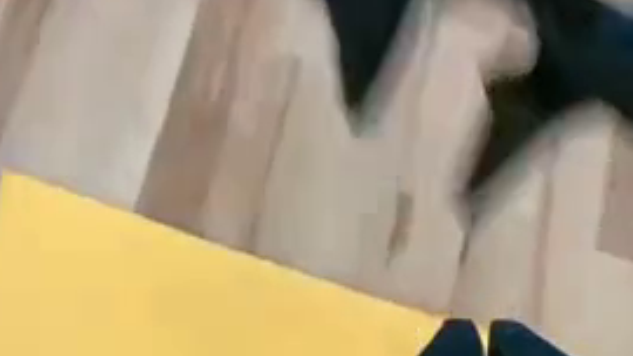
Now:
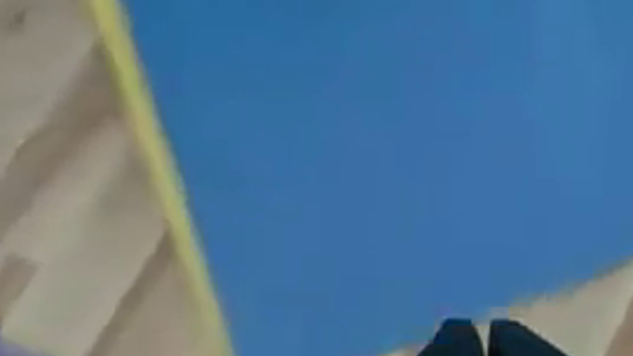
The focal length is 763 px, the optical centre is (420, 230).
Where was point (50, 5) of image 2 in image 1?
out of view
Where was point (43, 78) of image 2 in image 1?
out of view
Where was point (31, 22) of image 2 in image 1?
out of view
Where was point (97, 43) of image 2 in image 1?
out of view
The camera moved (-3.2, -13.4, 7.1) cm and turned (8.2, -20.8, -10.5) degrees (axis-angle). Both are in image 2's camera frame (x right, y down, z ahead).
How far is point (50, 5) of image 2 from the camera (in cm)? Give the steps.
In image 1: out of view, so can't triangulate
Estimated depth ≈ 40.3 cm
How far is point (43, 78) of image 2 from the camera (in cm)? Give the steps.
In image 1: out of view, so can't triangulate
Estimated depth ≈ 39.1 cm
